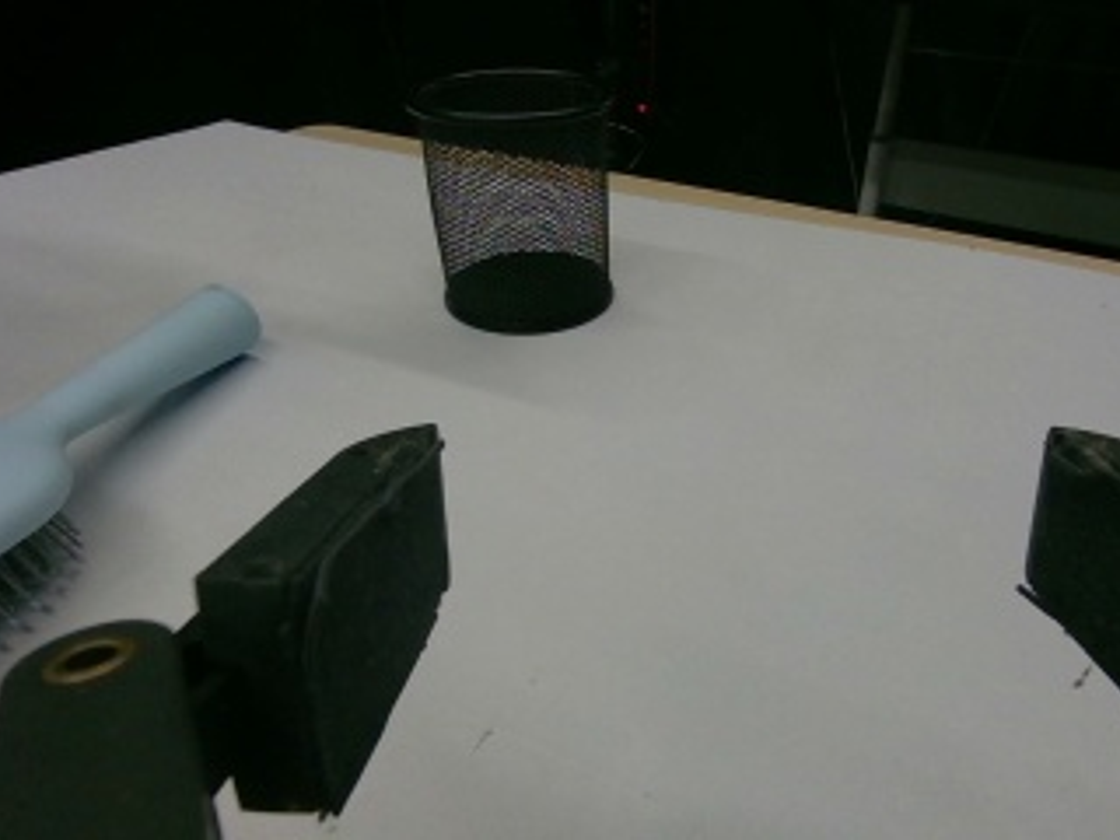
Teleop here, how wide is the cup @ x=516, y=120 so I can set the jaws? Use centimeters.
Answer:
Roughly 7.6 cm.
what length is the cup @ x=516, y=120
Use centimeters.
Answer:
12.5 cm.
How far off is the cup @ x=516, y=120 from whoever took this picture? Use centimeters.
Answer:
29.3 cm, roughly.
